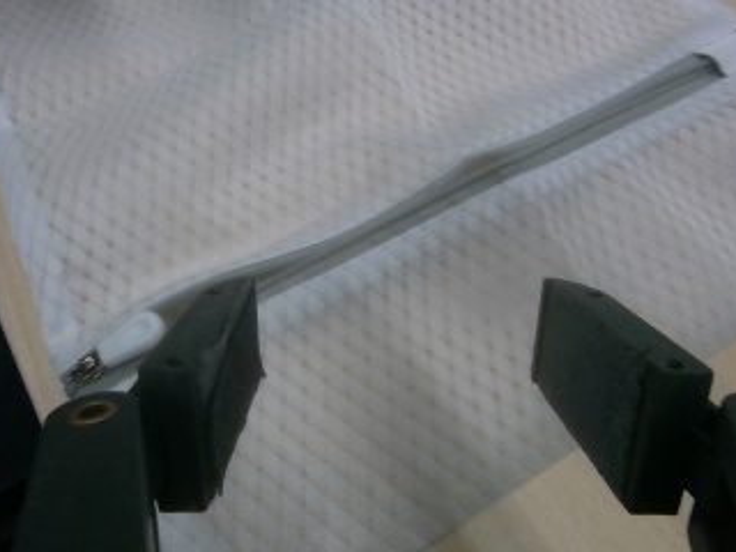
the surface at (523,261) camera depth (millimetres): 162
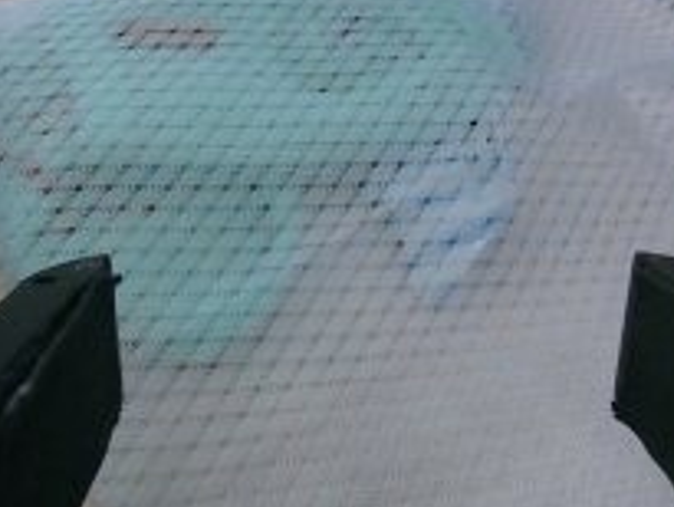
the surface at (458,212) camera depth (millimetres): 214
